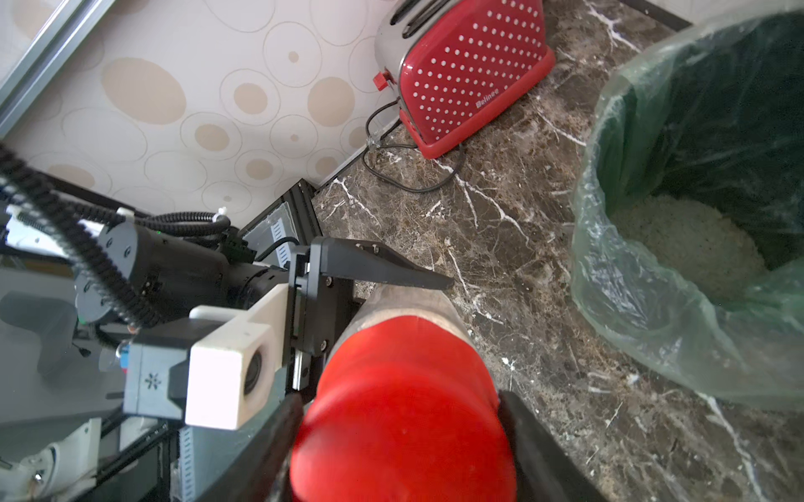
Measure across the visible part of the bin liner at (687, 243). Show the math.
Physical size ≈ 22.6 cm
Opposite edges: (687, 29), (687, 386)
Apparent size = 386 − 29 = 357 px
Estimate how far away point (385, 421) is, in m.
0.071
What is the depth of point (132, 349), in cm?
10.7
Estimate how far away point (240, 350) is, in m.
0.108
